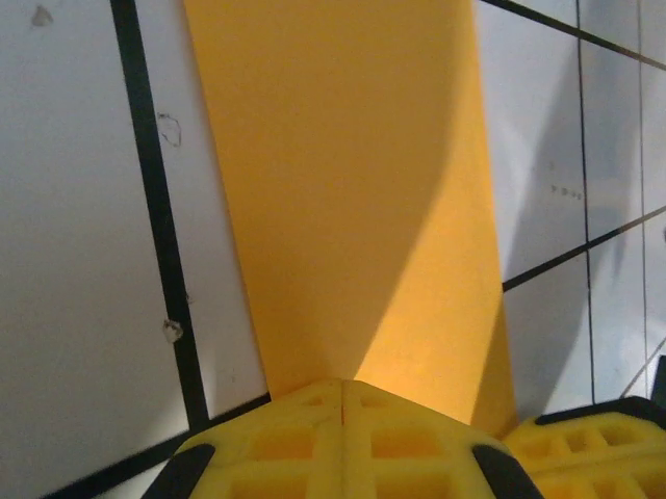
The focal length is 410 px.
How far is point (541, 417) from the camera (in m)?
0.15
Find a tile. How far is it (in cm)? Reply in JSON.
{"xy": [611, 93], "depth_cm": 21.9}
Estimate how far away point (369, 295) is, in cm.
10.5
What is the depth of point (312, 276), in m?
0.09
